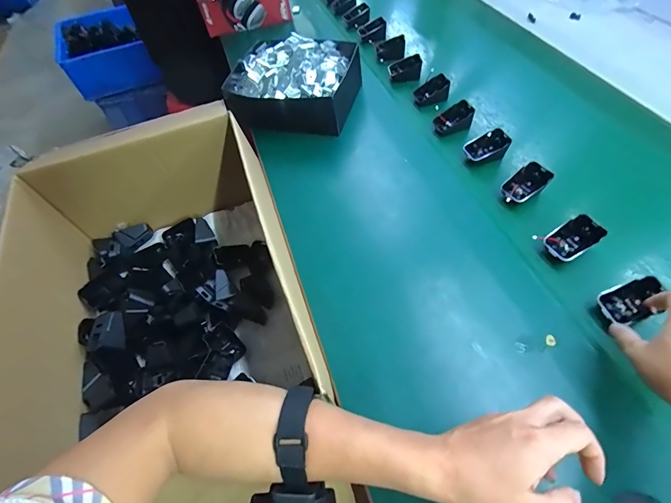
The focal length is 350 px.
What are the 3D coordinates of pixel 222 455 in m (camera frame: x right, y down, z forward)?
(-0.090, 0.162, 0.278)

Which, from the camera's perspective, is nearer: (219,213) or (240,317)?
(240,317)

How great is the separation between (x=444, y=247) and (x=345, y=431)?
0.325m

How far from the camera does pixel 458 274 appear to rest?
49.5 cm

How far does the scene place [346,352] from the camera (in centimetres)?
45.9

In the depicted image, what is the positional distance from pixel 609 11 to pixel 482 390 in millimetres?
1042

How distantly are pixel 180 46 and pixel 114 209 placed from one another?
42.23 inches

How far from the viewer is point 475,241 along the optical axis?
0.521 meters

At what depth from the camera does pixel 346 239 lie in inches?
21.97

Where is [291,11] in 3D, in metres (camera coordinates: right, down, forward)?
(-0.125, -0.679, 0.990)

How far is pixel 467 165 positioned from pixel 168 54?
140.7 cm

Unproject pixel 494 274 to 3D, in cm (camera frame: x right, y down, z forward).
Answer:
(22.1, 3.2, 48.6)

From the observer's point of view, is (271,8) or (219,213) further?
(271,8)

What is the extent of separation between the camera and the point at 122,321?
56.1 centimetres

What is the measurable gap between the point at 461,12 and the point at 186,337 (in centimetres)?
133.3

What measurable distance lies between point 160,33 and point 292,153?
1.145m

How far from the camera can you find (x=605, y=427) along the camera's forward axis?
370 mm

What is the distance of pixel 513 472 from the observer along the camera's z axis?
247 mm

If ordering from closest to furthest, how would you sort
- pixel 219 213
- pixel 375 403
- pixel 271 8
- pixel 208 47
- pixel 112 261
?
1. pixel 375 403
2. pixel 112 261
3. pixel 219 213
4. pixel 271 8
5. pixel 208 47

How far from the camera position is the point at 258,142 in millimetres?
687

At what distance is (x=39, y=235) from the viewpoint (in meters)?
0.570

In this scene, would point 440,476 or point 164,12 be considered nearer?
point 440,476

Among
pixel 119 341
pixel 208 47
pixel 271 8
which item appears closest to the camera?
pixel 119 341
